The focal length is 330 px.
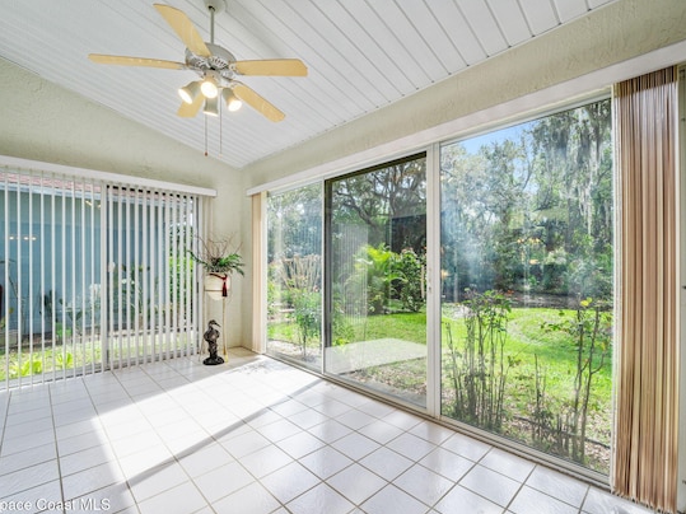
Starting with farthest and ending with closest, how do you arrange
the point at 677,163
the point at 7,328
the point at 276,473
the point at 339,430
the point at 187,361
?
the point at 187,361
the point at 7,328
the point at 339,430
the point at 276,473
the point at 677,163

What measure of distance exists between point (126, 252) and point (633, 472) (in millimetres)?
4854

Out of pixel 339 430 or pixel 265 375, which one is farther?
pixel 265 375

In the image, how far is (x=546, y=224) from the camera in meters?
2.14

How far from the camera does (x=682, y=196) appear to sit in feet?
5.38

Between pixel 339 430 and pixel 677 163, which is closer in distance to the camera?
pixel 677 163

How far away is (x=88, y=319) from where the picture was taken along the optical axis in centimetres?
380

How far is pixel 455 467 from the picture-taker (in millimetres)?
2086

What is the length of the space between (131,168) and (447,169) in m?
3.67

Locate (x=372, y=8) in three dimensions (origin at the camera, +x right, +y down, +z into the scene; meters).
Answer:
(0.18, -1.50, 2.01)

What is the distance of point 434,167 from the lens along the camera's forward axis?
272 cm

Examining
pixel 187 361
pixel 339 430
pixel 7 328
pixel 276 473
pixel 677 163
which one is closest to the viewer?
pixel 677 163

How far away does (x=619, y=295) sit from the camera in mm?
1798

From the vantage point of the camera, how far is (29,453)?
7.27ft

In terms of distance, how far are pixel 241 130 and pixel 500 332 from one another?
11.0ft

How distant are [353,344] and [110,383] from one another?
2589mm

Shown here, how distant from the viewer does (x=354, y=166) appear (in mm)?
3380

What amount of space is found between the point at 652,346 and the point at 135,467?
2999 millimetres

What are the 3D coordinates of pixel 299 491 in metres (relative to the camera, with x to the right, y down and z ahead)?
(-0.24, 1.31, 1.86)

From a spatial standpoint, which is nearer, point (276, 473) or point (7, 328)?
point (276, 473)

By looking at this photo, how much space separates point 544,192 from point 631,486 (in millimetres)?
1680

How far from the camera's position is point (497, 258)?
2362mm

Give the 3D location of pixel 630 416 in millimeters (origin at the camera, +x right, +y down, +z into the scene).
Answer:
(1508, 837, 1736)
